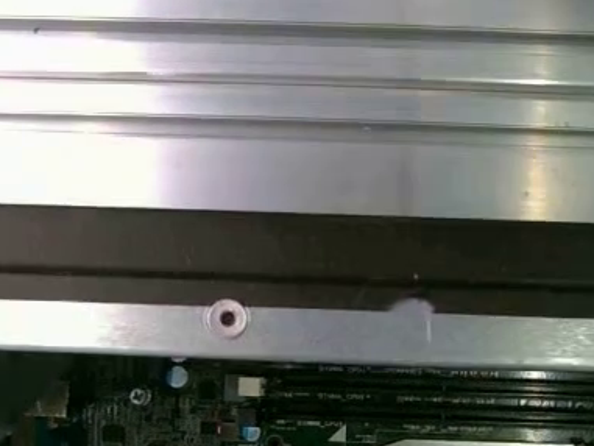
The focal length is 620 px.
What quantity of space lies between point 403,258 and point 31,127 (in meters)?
0.228

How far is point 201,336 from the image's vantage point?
0.077 m

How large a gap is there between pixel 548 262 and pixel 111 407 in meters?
0.186

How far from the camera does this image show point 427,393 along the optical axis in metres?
0.219

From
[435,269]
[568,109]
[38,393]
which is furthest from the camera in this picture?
[568,109]

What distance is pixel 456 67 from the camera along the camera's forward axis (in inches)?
10.22

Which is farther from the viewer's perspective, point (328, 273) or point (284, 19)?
point (284, 19)

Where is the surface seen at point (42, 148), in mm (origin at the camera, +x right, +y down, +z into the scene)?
(-108, -31, 262)

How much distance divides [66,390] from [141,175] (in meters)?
0.099

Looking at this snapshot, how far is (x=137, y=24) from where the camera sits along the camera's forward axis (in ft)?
0.856

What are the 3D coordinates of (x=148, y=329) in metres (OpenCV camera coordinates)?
(-0.019, 0.013, 0.077)

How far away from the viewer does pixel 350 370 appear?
21.9 centimetres

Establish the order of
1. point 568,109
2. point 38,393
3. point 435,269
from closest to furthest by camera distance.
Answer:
point 435,269 < point 38,393 < point 568,109

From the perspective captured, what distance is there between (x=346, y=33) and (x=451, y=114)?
55 mm

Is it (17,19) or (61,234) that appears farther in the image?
(17,19)

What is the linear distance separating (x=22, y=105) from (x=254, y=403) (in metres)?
0.159

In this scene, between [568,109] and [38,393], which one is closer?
[38,393]

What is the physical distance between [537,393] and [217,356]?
176 millimetres

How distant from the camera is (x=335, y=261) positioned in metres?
0.076

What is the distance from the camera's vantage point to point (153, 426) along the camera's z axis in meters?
0.220

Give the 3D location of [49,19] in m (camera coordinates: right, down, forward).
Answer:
(-0.104, -0.085, 0.262)

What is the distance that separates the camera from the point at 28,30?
26.2 cm

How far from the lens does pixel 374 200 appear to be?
0.259 metres
